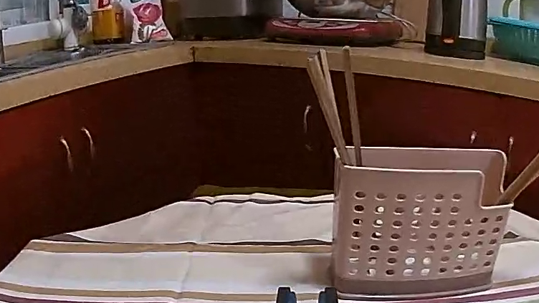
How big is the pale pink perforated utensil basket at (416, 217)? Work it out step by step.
Actual span ≈ 15.3 cm
Opposite edges: (420, 293), (423, 148)
Apparent span = √((423 − 420)² + (293 − 148)²) = 145 px
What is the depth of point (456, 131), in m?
0.83
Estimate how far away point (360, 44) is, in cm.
101.0
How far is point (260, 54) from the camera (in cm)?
95.7
